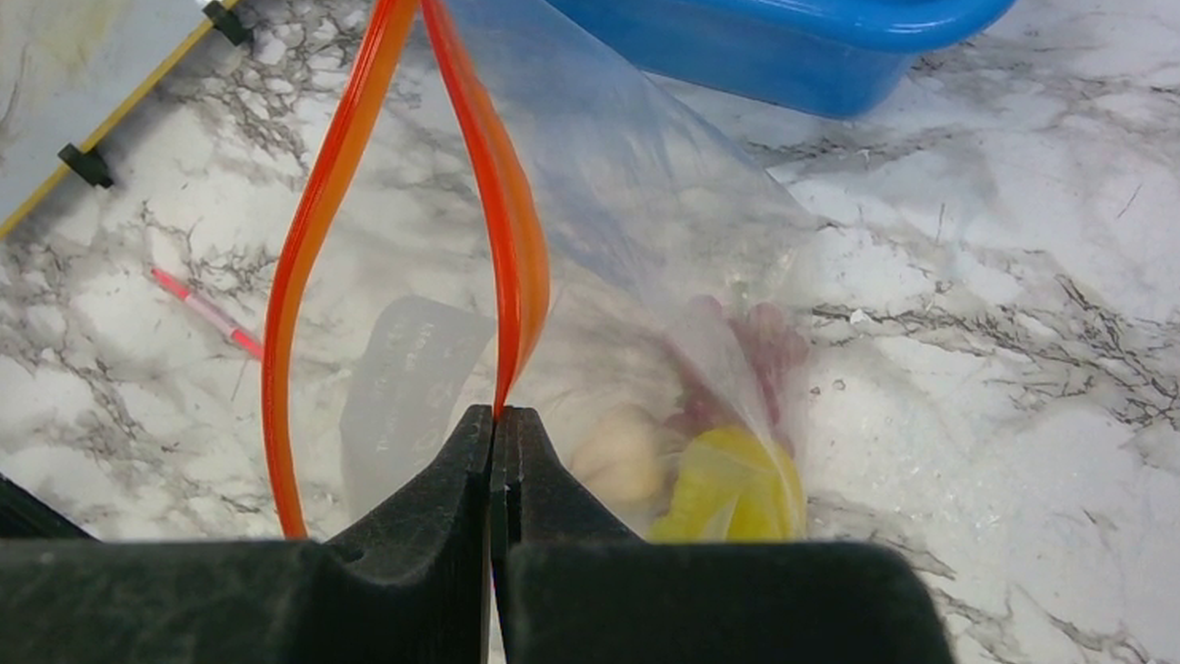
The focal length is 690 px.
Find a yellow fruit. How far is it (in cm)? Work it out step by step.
Position in the image: (738, 503)
Endpoints: (676, 485), (800, 483)
Size in pixels = √((800 − 676)² + (485 − 483)²) = 124 px
Actual size ≈ 6.1 cm
Depth = focal length × actual size / size in pixels = 690 × 6.1 / 124 = 33.9 cm
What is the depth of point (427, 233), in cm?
43.5
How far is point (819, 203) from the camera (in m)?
0.373
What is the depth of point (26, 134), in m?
0.487
